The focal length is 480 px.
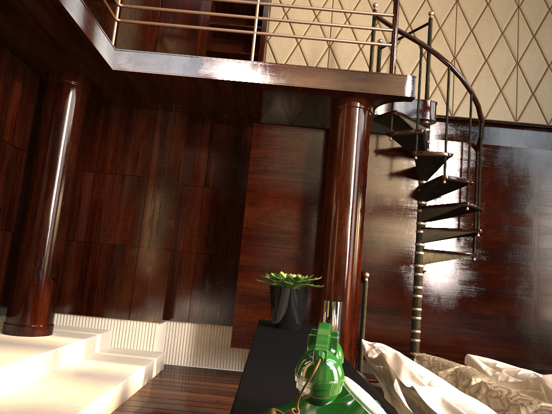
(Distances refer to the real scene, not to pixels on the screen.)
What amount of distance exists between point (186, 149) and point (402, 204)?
6.41ft

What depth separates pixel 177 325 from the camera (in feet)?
13.9

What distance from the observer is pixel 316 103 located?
147 inches

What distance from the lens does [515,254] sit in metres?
3.76

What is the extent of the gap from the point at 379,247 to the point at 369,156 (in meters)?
0.74

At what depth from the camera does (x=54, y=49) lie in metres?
3.20

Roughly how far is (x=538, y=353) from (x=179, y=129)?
3.43 meters

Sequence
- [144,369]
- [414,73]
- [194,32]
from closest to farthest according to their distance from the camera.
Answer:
1. [144,369]
2. [194,32]
3. [414,73]

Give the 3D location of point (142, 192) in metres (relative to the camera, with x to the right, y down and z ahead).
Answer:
(-1.15, -0.12, 4.13)

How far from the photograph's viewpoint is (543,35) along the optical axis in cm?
463

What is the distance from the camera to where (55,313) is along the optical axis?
400 cm

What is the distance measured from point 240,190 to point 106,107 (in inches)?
54.8

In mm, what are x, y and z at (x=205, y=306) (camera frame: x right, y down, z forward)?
(-628, 886, 4234)

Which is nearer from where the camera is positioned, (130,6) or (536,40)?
(130,6)

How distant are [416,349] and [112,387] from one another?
220 cm

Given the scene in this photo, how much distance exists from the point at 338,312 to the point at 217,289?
232 cm

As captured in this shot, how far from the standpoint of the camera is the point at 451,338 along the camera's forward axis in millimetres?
3667

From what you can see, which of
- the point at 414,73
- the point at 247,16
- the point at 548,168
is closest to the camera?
the point at 247,16

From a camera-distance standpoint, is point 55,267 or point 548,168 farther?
point 548,168

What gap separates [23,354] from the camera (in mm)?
2702

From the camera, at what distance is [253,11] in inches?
181

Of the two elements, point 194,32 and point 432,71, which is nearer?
point 194,32

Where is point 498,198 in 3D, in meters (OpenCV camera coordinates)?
(1.78, -0.07, 3.83)
